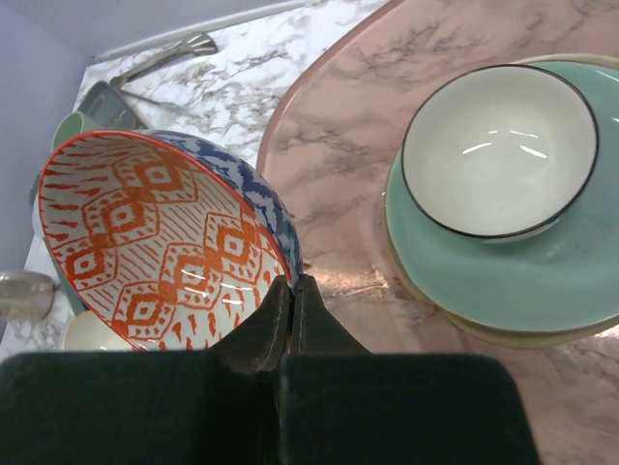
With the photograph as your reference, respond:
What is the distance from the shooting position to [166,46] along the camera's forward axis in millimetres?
705

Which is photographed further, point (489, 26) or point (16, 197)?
point (16, 197)

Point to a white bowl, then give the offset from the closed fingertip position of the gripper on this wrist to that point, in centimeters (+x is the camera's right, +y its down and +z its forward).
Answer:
(498, 145), offset (12.4, -7.6, 8.9)

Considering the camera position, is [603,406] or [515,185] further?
[603,406]

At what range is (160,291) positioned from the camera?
0.627 ft

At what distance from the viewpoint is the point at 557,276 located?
9.87 inches

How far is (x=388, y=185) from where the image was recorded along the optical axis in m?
0.317

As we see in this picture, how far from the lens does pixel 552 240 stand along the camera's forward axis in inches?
10.13

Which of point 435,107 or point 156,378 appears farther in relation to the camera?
point 435,107

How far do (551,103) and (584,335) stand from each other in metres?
0.164

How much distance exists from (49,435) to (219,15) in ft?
2.396

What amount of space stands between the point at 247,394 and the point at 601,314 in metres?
0.265

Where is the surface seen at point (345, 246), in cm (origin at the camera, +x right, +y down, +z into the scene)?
(3.7, 1.3, 41.7)

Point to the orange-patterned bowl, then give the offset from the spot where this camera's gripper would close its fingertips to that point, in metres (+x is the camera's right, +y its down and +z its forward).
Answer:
(165, 243), offset (-0.067, -0.015, 0.040)

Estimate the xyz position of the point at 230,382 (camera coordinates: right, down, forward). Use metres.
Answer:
(-0.009, 0.017, 0.043)

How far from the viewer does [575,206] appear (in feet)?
0.841

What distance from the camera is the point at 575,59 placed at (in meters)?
0.278

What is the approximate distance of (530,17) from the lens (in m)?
0.373

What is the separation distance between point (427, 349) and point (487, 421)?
0.345 metres
